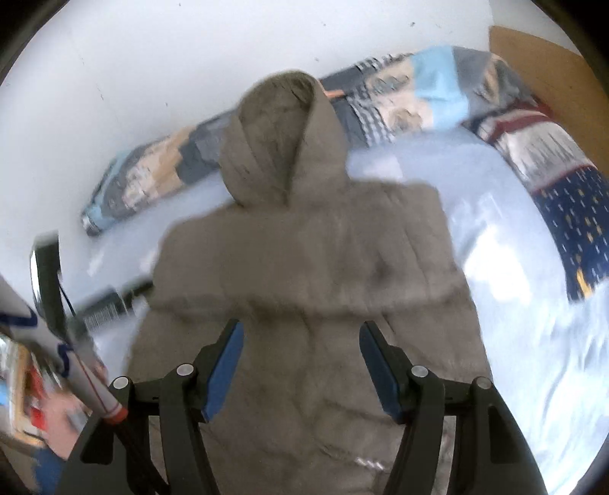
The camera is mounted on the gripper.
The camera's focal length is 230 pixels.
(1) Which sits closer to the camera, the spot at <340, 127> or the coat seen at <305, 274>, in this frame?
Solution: coat seen at <305, 274>
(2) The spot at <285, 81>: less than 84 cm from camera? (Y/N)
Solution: Y
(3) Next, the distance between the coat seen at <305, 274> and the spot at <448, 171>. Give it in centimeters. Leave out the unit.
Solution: 39.2
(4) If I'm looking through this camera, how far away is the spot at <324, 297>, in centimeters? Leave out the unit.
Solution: 24.8
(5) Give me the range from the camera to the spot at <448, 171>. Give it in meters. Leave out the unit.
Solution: 0.395
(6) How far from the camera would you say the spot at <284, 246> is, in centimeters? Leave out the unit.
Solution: 27.8
